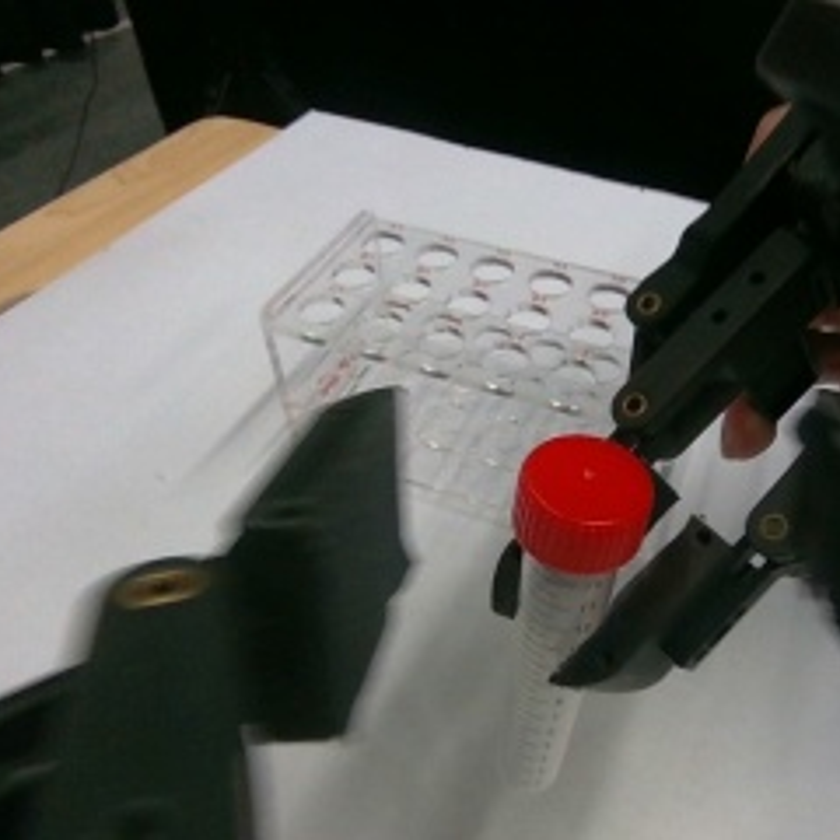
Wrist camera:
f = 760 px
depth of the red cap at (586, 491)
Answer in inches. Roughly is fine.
Roughly 5 inches from the viewpoint.

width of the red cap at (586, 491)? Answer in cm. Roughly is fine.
Around 2 centimeters across.

